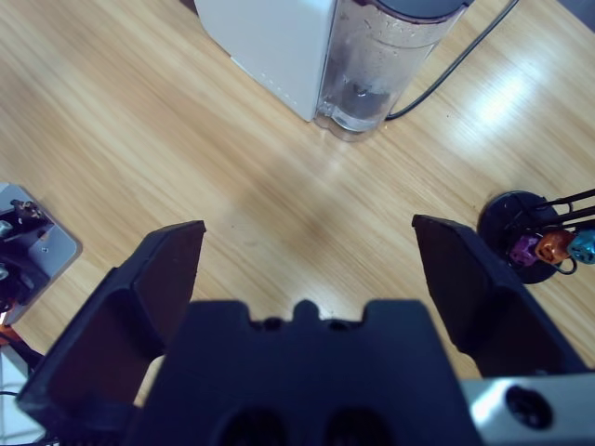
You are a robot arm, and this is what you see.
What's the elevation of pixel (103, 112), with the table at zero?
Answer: Measured up from the table, pixel (103, 112) is at 0.0cm.
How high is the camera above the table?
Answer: The lens's height over the table is 30.5cm.
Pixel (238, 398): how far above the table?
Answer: Relative to the table, the height of pixel (238, 398) is 25.6cm.
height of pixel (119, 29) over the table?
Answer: Relative to the table, the height of pixel (119, 29) is 0.0cm.
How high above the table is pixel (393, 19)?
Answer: Measured up from the table, pixel (393, 19) is at 16.2cm.
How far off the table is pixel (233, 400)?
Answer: Pixel (233, 400) is 25.6cm above the table.
